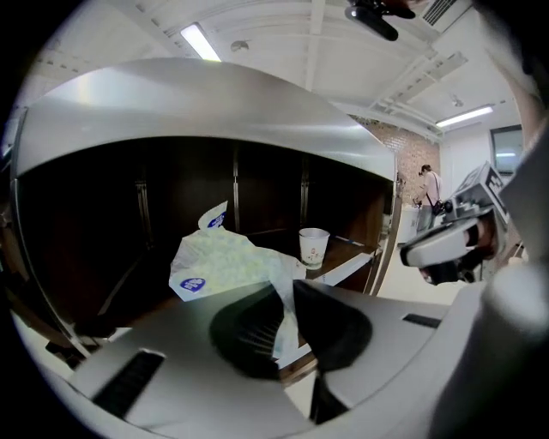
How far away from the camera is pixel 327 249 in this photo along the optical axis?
404mm

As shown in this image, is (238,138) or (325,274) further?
(325,274)

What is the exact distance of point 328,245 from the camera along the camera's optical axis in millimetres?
427

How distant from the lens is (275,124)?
0.11 meters

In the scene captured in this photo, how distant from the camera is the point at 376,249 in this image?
38.4cm

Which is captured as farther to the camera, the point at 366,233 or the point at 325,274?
the point at 366,233

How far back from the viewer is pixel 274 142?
0.12 m

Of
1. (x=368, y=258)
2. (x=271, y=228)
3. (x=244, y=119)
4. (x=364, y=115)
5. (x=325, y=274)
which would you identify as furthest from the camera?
(x=364, y=115)

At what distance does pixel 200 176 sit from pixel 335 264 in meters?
0.52

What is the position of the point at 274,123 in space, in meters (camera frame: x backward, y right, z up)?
(-0.109, -0.007, 0.091)

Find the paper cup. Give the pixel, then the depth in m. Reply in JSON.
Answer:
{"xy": [313, 245], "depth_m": 0.283}

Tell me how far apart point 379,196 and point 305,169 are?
0.36m

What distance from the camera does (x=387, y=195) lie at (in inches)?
13.63

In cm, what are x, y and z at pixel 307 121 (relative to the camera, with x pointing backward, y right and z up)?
(-12.5, 2.9, 10.9)

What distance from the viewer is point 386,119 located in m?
1.95

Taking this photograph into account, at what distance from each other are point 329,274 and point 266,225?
0.36m

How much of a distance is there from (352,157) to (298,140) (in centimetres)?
11.7

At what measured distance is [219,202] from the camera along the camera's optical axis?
0.46 m
